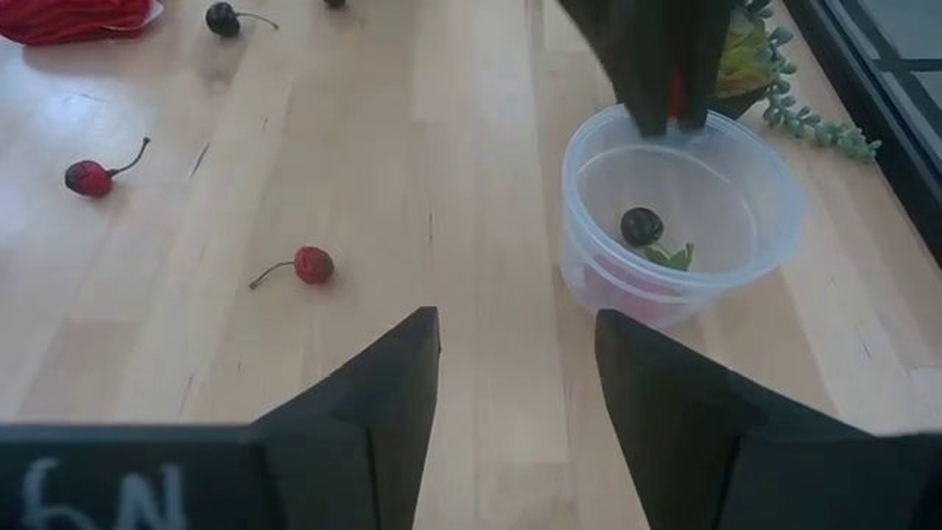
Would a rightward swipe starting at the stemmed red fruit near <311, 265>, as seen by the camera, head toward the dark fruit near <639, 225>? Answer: yes
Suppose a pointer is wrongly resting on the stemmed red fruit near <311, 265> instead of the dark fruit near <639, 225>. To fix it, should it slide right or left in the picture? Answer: right
